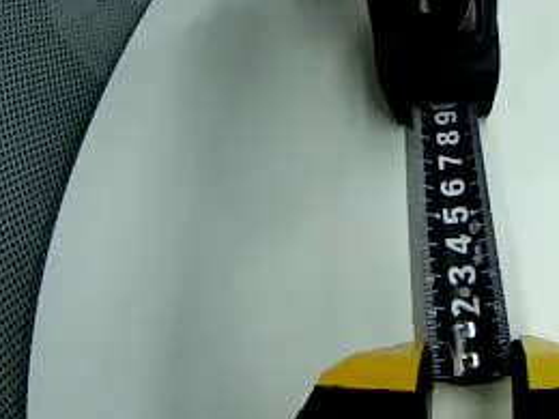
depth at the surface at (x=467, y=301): 5 inches.
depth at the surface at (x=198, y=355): 6 inches.
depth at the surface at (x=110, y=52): 12 inches.
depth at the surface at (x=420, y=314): 5 inches.
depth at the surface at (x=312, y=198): 7 inches.
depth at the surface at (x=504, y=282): 5 inches.
